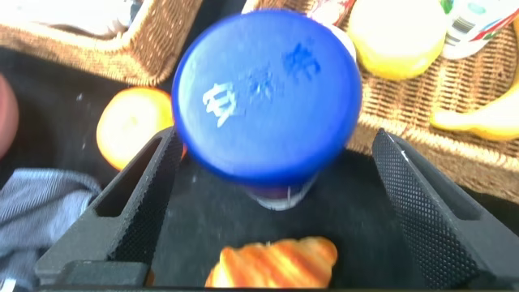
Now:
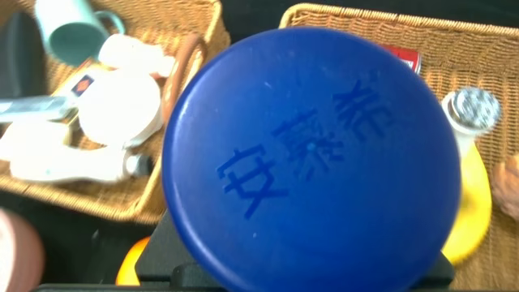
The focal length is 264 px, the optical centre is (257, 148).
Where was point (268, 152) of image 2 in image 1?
moved
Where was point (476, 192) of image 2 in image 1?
out of view
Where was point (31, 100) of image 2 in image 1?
out of view
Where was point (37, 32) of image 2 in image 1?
out of view
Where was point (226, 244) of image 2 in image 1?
moved
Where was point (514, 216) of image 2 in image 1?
out of view
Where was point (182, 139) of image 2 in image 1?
moved
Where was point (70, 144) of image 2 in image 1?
out of view
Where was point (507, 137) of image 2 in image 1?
out of view
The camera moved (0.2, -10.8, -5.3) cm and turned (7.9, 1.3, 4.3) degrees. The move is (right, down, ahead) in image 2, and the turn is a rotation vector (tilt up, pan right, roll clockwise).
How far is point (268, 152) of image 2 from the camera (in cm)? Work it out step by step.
Same point in image 1: it moved, so can't triangulate
Depth ≈ 6.0 cm
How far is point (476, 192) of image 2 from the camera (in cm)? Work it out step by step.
Same point in image 1: out of view, so can't triangulate
Depth ≈ 26.0 cm
